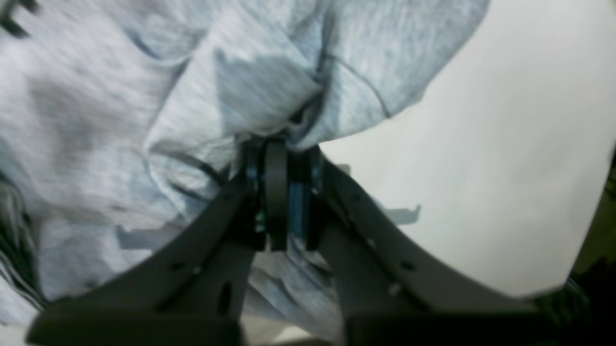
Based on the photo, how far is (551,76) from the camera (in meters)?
0.166

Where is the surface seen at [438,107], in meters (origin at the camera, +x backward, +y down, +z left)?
(-0.162, -0.040, -0.080)

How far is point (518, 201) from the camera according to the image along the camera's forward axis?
0.206 metres

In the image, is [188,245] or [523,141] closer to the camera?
[188,245]

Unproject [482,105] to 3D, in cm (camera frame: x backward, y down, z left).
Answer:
(-16.7, -4.3, -11.0)

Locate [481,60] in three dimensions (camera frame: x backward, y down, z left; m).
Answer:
(-0.153, -0.066, -0.101)

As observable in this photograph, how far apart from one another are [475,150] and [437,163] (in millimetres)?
28

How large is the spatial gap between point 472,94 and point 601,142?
0.129 metres

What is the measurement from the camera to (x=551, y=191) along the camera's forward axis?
0.207m

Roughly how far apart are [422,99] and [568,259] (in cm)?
23.3

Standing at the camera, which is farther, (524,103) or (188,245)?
(524,103)

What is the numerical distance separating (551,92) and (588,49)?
0.103 ft

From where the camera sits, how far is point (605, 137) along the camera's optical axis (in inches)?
7.69

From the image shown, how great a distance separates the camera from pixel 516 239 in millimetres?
222

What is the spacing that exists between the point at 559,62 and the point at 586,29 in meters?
0.022

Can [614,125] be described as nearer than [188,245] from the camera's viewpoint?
No

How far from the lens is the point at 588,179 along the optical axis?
0.208 meters

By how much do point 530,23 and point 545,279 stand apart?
0.235 meters

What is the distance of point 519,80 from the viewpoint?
0.536ft

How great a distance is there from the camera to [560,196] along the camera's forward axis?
0.691ft

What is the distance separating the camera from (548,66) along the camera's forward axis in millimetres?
163
